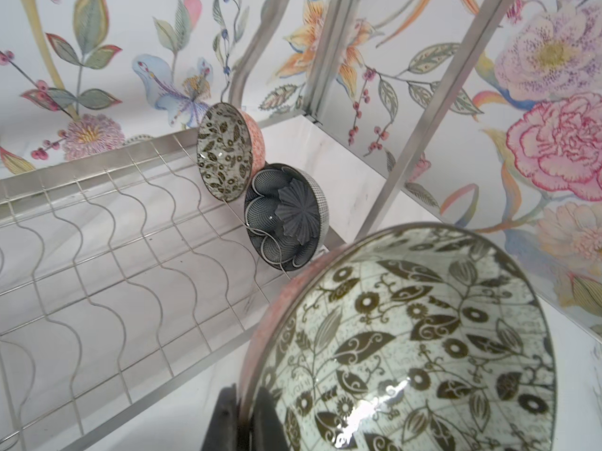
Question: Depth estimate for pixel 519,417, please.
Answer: The depth is 13.5 cm.

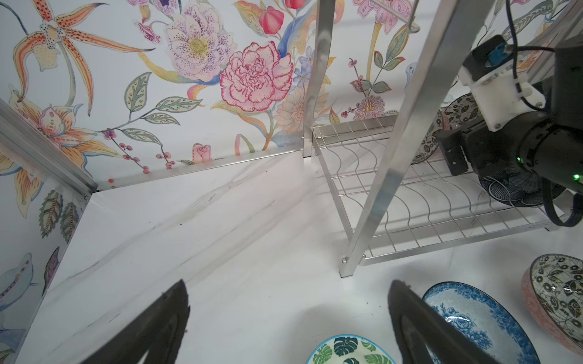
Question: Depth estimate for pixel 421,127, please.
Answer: The depth is 13.1 cm.

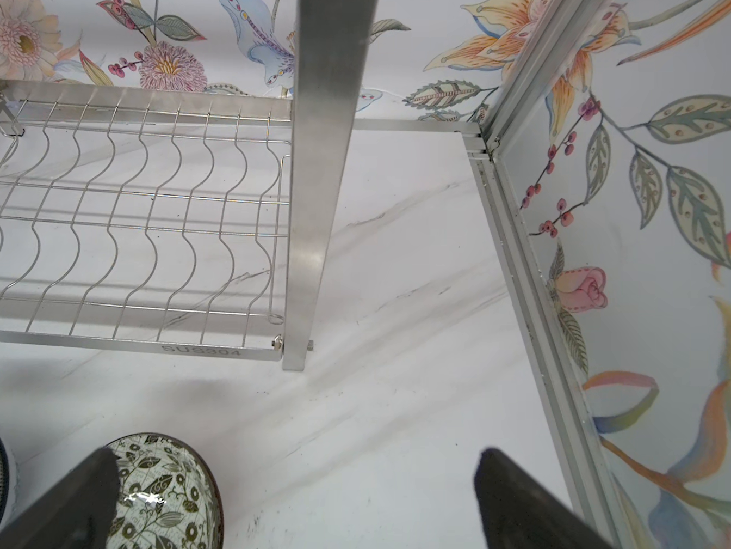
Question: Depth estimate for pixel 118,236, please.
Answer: The depth is 36.1 cm.

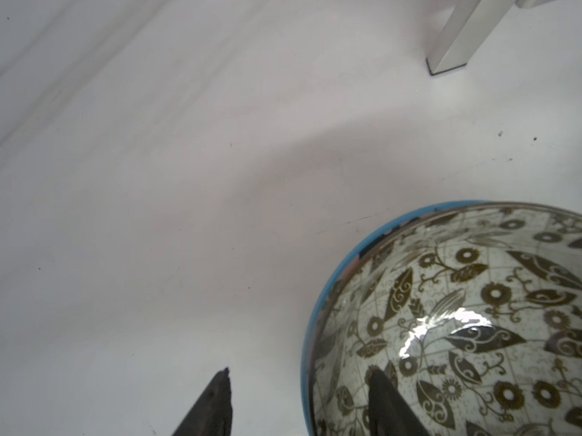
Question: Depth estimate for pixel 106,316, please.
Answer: The depth is 17.7 cm.

